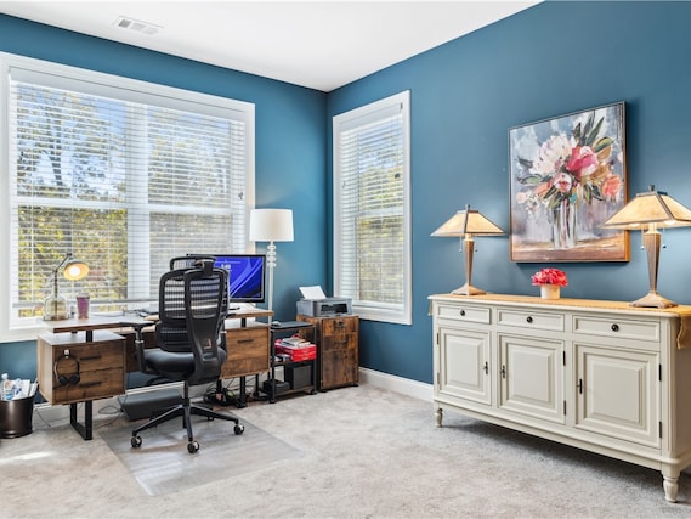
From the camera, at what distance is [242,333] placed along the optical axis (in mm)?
4031

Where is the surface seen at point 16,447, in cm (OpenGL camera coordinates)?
(-198, -113, -316)

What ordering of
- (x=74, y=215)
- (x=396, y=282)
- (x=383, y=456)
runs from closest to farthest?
(x=383, y=456)
(x=74, y=215)
(x=396, y=282)

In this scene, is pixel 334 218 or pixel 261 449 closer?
pixel 261 449

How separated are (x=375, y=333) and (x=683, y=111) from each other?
9.44 feet

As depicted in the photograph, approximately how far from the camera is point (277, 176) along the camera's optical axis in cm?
499

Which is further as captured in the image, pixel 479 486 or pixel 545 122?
pixel 545 122

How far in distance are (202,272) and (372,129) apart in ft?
7.84

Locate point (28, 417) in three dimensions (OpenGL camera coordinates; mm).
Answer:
(-2033, -1013, -3383)

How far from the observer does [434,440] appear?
3314 millimetres

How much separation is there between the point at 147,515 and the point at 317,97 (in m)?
4.10

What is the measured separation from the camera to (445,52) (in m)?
4.18

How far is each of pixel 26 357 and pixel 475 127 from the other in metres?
3.60

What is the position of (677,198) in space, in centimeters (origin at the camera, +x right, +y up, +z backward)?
(178, 33, -285)

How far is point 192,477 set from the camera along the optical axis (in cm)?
275

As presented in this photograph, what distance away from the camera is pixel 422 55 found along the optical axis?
436 centimetres

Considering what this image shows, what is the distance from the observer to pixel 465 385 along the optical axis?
3421mm

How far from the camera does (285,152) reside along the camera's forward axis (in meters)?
5.06

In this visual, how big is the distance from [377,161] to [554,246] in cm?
195

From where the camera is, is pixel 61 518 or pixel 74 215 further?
pixel 74 215

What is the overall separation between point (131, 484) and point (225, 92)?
3.29 metres

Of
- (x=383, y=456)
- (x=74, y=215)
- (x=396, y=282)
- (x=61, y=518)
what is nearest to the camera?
(x=61, y=518)

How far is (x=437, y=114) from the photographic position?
167 inches
